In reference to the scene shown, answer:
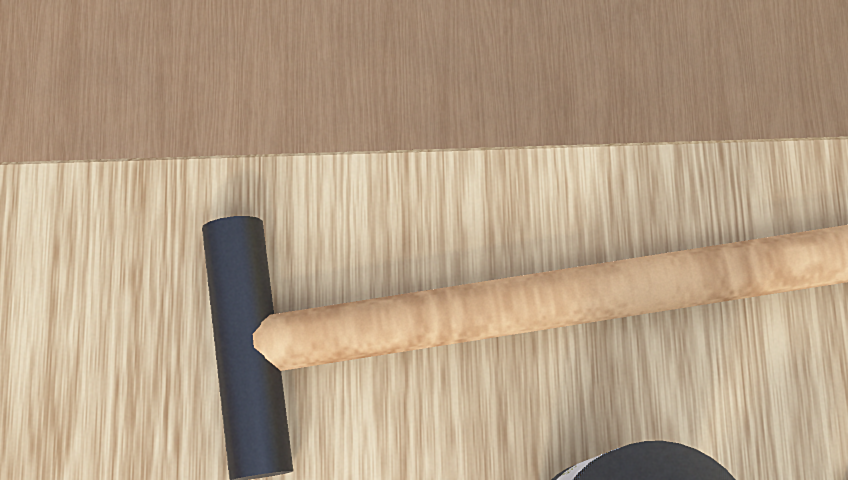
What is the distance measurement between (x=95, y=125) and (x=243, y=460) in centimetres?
106.4

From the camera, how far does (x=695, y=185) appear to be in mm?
504

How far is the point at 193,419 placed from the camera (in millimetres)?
484

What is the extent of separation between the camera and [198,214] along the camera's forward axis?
506mm

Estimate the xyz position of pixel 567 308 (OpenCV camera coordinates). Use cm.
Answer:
(6.1, 2.9, 46.8)

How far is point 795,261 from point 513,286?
0.119m

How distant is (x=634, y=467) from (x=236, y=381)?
0.197m

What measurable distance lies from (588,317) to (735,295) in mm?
64

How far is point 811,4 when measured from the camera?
144.9cm

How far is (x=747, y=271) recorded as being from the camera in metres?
0.469

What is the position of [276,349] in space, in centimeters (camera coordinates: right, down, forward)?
(-6.2, 4.6, 46.6)

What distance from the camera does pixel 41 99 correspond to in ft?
4.729

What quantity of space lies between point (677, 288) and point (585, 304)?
4.0cm

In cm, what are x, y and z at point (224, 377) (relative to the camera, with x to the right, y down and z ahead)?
(-8.4, 5.8, 46.5)

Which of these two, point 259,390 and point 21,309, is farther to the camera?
point 21,309

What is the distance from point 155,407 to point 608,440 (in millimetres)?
198

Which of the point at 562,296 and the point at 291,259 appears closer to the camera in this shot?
the point at 562,296

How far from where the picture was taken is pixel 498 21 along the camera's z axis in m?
1.453

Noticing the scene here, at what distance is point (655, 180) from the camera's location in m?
0.505

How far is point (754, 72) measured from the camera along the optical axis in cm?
142.8
